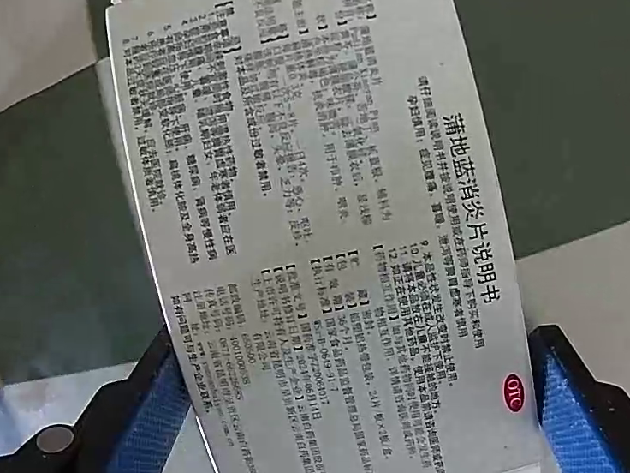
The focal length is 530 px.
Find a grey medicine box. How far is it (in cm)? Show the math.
Pixel: (322, 211)
Opposite edges: (157, 289), (503, 209)
Apparent span = sqrt((503 - 157)**2 + (289 - 209)**2) = 355 px
Physical span ~ 7.9 cm
Distance from the camera = focal length * physical span / apparent span = 530 * 7.9 / 355 = 11.8 cm
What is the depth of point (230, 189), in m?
0.111
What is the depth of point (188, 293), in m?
0.111
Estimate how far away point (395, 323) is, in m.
0.112
